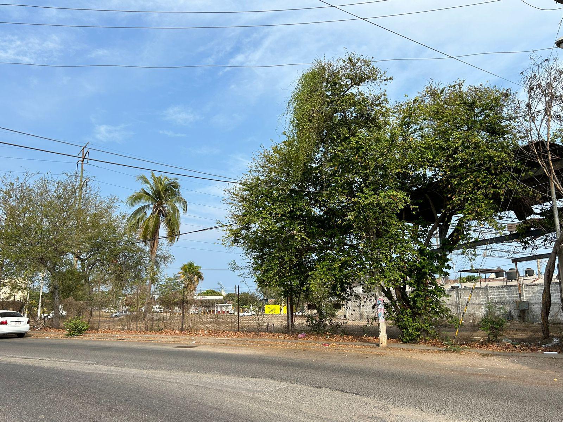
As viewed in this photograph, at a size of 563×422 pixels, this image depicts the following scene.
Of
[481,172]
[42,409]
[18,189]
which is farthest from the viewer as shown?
[18,189]

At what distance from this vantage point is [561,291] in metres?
13.6

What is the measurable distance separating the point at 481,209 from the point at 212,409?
37.4ft

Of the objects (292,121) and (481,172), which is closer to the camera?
(481,172)

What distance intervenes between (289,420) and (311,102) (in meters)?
13.8

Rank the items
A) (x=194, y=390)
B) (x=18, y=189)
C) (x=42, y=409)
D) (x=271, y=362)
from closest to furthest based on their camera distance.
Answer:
(x=42, y=409) → (x=194, y=390) → (x=271, y=362) → (x=18, y=189)

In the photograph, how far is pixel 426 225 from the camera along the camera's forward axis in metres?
16.6

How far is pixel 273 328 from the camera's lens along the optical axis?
21.2 meters

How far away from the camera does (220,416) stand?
230 inches

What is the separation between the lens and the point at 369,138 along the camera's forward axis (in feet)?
49.9

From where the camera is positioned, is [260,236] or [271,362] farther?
[260,236]

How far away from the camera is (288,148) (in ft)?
59.6

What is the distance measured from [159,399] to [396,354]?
8.49m

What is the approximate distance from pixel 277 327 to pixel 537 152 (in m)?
16.1

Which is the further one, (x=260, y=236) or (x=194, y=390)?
(x=260, y=236)

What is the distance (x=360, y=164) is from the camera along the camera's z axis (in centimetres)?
1523

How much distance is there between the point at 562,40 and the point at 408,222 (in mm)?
8667

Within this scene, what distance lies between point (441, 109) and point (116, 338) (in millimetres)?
17810

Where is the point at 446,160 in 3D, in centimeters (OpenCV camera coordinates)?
(582, -178, 1503)

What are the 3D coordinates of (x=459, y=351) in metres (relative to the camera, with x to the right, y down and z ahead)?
(5.54, 4.36, 13.22)

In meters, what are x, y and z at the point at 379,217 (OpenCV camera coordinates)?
(3.46, 0.23, 15.09)

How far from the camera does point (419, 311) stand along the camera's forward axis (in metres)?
15.5

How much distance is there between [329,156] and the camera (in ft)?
58.0
